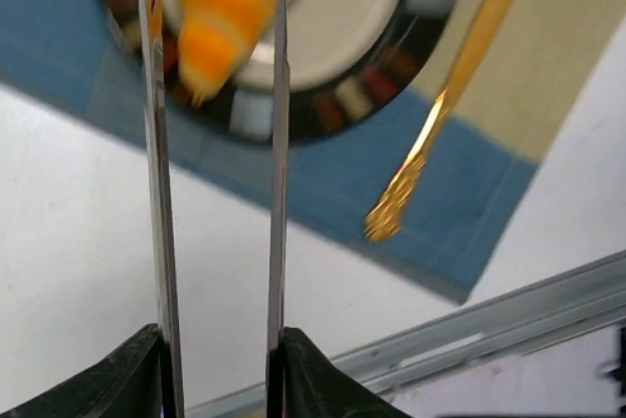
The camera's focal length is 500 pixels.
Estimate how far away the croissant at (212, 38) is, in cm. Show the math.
Real size ≈ 4.4 cm
Endpoints: (179, 38), (259, 38)
Size in pixels = 259 - 179 = 80 px
Depth = focal length * real size / size in pixels = 500 * 4.4 / 80 = 27.5 cm
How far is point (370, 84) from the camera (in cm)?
31.7
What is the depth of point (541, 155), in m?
0.368
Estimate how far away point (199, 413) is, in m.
0.387
